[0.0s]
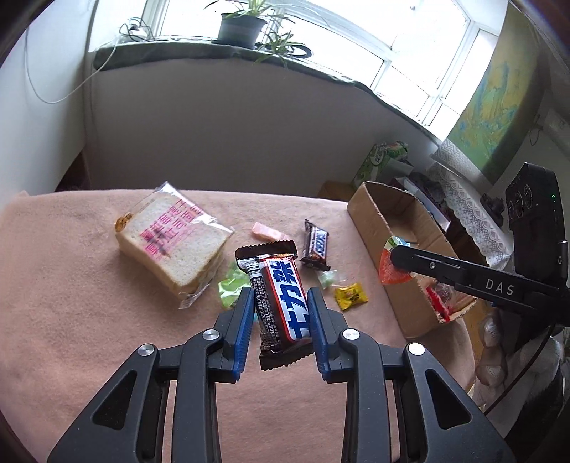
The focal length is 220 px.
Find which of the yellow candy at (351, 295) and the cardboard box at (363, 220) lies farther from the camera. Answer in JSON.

{"result": "cardboard box"}

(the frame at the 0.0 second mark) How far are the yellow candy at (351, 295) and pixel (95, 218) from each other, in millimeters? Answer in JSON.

{"result_mm": 338}

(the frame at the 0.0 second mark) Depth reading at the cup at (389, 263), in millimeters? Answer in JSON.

{"result_mm": 168}

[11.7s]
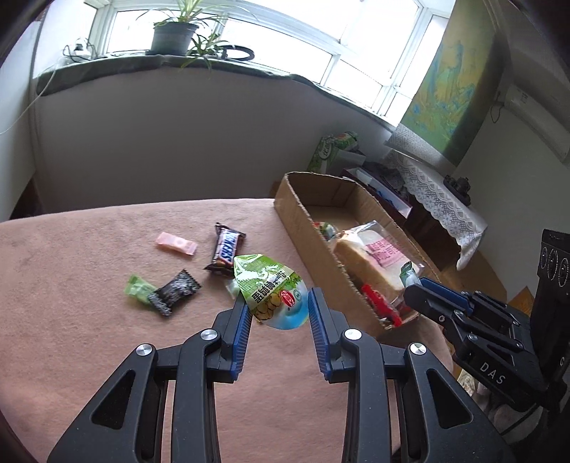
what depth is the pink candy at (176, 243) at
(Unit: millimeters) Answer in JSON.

{"result_mm": 234}

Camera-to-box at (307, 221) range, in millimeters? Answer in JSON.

{"result_mm": 257}

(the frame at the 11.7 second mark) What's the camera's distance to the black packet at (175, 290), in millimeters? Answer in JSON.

{"result_mm": 190}

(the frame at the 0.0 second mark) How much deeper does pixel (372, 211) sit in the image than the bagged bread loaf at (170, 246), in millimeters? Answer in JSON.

{"result_mm": 119}

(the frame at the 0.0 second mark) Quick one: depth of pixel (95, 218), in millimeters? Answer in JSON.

{"result_mm": 203}

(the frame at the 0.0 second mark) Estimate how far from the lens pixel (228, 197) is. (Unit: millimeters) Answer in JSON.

{"result_mm": 303}

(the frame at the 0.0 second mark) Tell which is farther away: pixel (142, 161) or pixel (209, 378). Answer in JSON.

{"result": "pixel (142, 161)"}

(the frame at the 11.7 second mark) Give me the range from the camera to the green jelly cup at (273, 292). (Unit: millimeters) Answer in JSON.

{"result_mm": 108}

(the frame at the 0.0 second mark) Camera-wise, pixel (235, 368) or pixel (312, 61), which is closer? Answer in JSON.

{"result": "pixel (235, 368)"}

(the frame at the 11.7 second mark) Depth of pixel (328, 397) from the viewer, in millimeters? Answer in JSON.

{"result_mm": 166}

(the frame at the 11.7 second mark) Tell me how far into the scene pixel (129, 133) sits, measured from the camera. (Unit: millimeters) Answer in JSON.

{"result_mm": 480}

